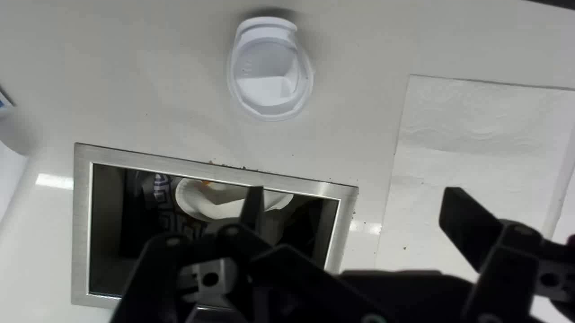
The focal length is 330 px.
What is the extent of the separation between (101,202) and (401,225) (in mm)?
328

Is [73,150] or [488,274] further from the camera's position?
[73,150]

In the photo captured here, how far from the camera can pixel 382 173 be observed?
343 millimetres

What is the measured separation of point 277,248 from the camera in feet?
0.32

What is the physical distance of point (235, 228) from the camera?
0.376 ft

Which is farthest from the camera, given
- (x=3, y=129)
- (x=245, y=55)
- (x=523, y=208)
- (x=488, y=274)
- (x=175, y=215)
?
(x=175, y=215)

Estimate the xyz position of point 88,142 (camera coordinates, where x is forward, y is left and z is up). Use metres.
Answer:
(0.324, 0.198, 0.020)

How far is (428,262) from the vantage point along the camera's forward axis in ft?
1.23

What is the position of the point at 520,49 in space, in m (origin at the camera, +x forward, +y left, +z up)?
(0.311, -0.217, 0.107)

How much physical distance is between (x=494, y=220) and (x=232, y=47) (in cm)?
25.5

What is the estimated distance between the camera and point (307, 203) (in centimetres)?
54.7

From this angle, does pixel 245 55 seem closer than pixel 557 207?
Yes

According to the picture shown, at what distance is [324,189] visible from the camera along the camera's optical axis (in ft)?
1.14

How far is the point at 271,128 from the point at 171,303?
0.25 meters

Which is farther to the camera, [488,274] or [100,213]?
[100,213]

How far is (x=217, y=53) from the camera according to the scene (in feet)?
1.00

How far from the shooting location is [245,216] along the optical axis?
0.416ft

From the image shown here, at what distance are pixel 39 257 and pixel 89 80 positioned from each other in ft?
0.67

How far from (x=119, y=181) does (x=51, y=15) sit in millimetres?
188

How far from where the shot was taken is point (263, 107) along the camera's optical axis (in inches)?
12.43

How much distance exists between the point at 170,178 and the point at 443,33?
44.6 centimetres

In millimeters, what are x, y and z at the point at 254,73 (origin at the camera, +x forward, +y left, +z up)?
(293, 32, 79)

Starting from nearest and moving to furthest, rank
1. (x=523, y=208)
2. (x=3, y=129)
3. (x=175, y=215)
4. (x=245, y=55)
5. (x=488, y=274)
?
(x=488, y=274) → (x=245, y=55) → (x=3, y=129) → (x=523, y=208) → (x=175, y=215)
